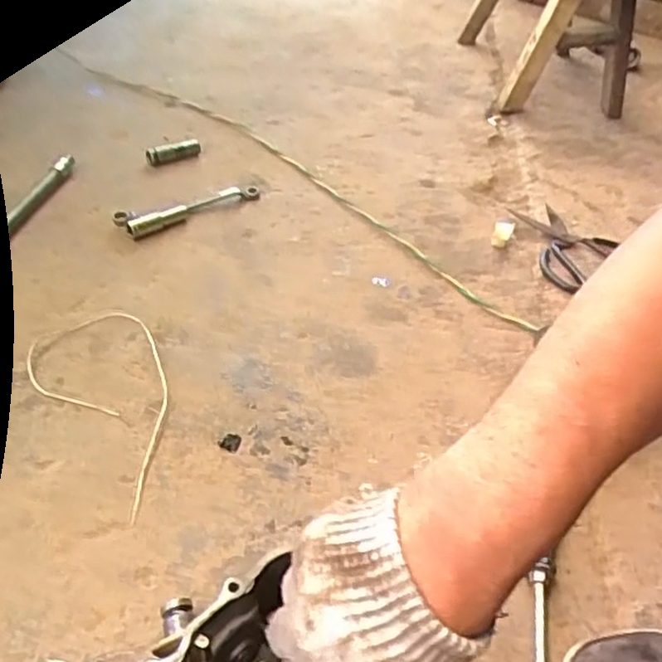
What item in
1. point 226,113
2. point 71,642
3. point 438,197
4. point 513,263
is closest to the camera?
point 71,642

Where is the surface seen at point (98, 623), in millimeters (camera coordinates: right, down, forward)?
(-162, 203, 458)

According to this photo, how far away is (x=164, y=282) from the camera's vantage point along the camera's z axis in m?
0.737

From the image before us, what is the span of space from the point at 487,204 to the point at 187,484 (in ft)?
2.039

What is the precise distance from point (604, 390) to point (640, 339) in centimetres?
2.9

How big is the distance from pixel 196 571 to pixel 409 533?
24.5 cm

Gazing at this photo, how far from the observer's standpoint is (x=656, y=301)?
0.308 meters

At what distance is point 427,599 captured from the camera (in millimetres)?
298

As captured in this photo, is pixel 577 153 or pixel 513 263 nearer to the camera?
pixel 513 263

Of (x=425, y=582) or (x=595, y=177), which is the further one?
(x=595, y=177)

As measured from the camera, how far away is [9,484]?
53.2 cm

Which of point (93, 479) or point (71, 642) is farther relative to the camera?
point (93, 479)

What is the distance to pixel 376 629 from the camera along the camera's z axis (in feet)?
0.976

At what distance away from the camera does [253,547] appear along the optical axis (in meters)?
0.513

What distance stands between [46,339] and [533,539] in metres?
0.523

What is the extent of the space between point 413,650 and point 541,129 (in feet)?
3.591

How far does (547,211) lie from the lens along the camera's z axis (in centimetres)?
94.3

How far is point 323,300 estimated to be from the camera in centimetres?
74.2

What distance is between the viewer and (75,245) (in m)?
0.780

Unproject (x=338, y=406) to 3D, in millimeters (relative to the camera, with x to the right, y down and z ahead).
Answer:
(7, 73, 630)

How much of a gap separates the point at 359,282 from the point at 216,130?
0.384m

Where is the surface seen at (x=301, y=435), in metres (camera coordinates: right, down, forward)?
(-0.027, 0.095, 0.599)

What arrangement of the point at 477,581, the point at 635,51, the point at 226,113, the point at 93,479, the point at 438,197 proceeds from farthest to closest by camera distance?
the point at 635,51 > the point at 226,113 > the point at 438,197 > the point at 93,479 > the point at 477,581
